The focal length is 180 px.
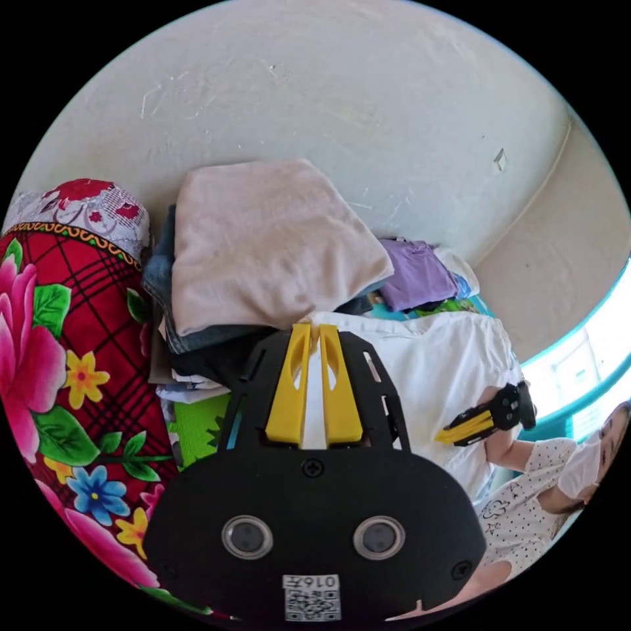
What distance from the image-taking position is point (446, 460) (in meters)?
0.35

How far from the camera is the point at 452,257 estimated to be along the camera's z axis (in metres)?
1.07

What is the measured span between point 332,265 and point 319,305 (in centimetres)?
7.0

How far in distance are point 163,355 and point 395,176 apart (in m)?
0.94

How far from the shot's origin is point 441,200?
2.441 ft

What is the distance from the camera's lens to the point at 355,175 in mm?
540

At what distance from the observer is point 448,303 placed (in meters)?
0.81

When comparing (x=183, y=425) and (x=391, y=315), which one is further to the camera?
(x=391, y=315)

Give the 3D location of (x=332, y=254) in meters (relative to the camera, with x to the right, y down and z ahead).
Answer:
(0.020, -0.108, 0.280)

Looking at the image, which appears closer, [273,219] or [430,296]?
[273,219]

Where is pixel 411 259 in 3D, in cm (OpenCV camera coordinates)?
(41.3, -28.3, 74.4)

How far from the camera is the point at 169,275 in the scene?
220 mm

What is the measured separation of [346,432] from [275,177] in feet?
1.50

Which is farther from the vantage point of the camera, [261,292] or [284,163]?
[284,163]

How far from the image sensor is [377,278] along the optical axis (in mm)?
305

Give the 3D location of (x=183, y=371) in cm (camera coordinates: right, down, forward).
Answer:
(-20.0, 7.2, 22.3)

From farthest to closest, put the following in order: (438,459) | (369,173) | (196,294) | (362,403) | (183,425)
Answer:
(369,173)
(438,459)
(183,425)
(196,294)
(362,403)

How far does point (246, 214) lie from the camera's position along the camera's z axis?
11.10 inches

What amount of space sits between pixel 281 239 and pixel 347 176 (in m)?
0.50

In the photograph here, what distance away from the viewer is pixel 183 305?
0.19 metres

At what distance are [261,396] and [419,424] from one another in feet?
1.64

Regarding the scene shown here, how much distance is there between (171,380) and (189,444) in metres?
0.14

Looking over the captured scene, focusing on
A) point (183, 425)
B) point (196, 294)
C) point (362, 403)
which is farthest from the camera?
point (183, 425)
